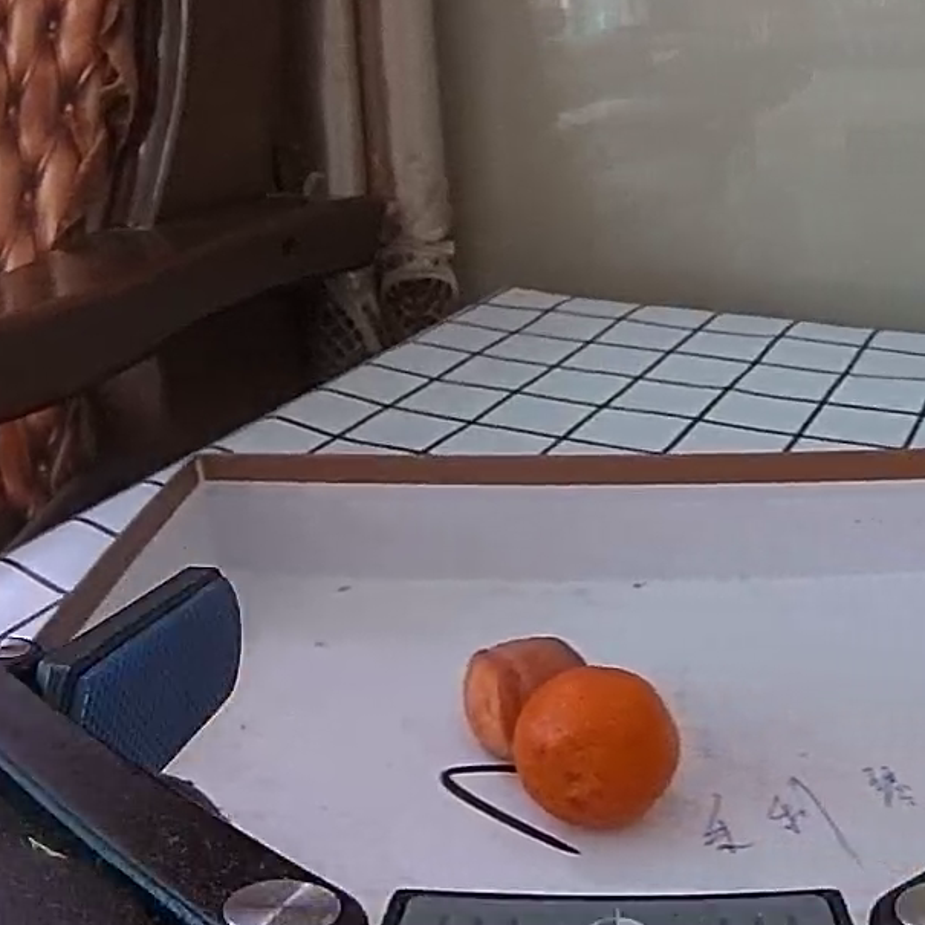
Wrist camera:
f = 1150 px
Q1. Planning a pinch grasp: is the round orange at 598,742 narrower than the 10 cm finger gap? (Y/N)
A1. Y.

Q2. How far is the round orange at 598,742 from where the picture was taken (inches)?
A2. 9.8 in.

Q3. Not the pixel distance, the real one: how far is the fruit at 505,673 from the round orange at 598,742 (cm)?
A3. 3.9 cm.

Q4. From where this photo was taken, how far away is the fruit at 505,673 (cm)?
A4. 27.8 cm.

